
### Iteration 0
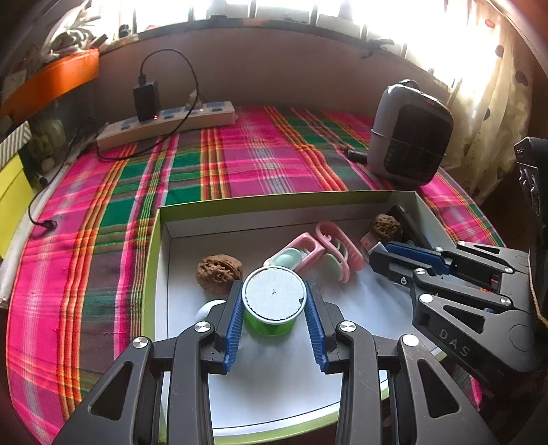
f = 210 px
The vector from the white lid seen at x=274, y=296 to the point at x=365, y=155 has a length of 10.3 inches.
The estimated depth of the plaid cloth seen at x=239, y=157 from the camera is 9.8 inches.
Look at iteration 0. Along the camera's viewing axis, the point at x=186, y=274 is 5.6 inches out.

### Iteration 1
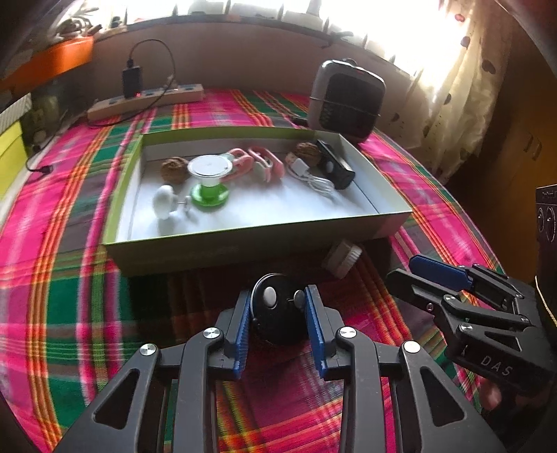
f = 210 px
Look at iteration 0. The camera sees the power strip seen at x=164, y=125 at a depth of 11.0 inches.
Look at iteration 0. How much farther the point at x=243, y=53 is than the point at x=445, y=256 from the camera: 8.4 inches.
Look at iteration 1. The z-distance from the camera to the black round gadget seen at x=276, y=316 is 4.1 inches.
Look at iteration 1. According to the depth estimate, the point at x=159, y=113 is 11.5 inches from the camera.
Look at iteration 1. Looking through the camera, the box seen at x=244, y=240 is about 4.9 inches away.
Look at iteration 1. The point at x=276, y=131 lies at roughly 8.9 inches from the camera.
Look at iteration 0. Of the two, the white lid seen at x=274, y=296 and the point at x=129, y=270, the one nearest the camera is the white lid seen at x=274, y=296.
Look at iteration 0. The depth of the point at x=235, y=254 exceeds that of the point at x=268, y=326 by 1.8 inches.
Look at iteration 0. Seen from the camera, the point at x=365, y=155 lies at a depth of 10.8 inches.
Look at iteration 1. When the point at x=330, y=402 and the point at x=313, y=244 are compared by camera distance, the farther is the point at x=313, y=244.
